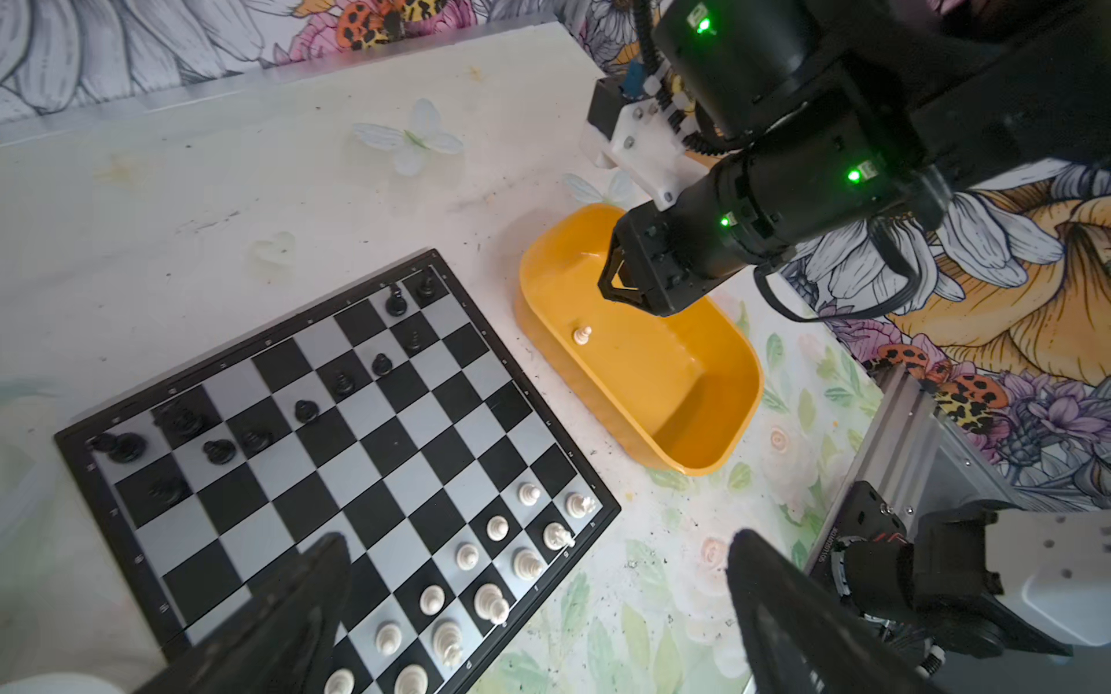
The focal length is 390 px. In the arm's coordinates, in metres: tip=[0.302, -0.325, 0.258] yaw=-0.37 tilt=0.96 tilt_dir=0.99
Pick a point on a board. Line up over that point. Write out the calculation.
Board: pixel (422, 444)
Going straight down, the gripper lands at: (449, 548)
Error right in the picture ≈ -0.028 m
Error up in the picture ≈ 0.069 m
Picture right, in the arm's axes = (cos(yaw), sin(yaw)) = (cos(-0.37), sin(-0.37)) = (0.932, -0.362)
Picture up, in the arm's axes = (-sin(yaw), cos(yaw)) = (0.362, 0.932)
Move = error right × picture right + error up × picture up = -0.028 × (0.932, -0.362) + 0.069 × (0.362, 0.932) = (-0.001, 0.074) m
New position = tip + move = (0.302, -0.325) + (-0.001, 0.074) = (0.301, -0.251) m
Length of the move = √((-0.001)² + 0.074²) = 0.074 m
Already lined up (within 0.02 m)? 0.074 ≥ 0.02, so no
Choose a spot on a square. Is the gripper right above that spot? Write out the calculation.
Square: pixel (437, 521)
Going straight down, the gripper lands at: (449, 548)
Error right in the picture ≈ -0.011 m
Error up in the picture ≈ 0.016 m
Picture right, in the arm's axes = (cos(yaw), sin(yaw)) = (cos(-0.37), sin(-0.37)) = (0.932, -0.362)
Picture up, in the arm's axes = (-sin(yaw), cos(yaw)) = (0.362, 0.932)
Move = error right × picture right + error up × picture up = -0.011 × (0.932, -0.362) + 0.016 × (0.362, 0.932) = (-0.004, 0.019) m
New position = tip + move = (0.302, -0.325) + (-0.004, 0.019) = (0.298, -0.306) m
Length of the move = √((-0.004)² + 0.019²) = 0.019 m
Lined up (within 0.02 m)? 0.019 < 0.02, so yes
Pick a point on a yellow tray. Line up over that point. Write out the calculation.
Yellow tray: pixel (665, 377)
Going straight down, the gripper lands at: (449, 548)
Error right in the picture ≈ 0.216 m
Error up in the picture ≈ 0.153 m
Picture right, in the arm's axes = (cos(yaw), sin(yaw)) = (cos(-0.37), sin(-0.37)) = (0.932, -0.362)
Picture up, in the arm's axes = (-sin(yaw), cos(yaw)) = (0.362, 0.932)
Move = error right × picture right + error up × picture up = 0.216 × (0.932, -0.362) + 0.153 × (0.362, 0.932) = (0.257, 0.064) m
New position = tip + move = (0.302, -0.325) + (0.257, 0.064) = (0.559, -0.261) m
Length of the move = √(0.257² + 0.064²) = 0.265 m
Already lined up (within 0.02 m)? 0.265 ≥ 0.02, so no
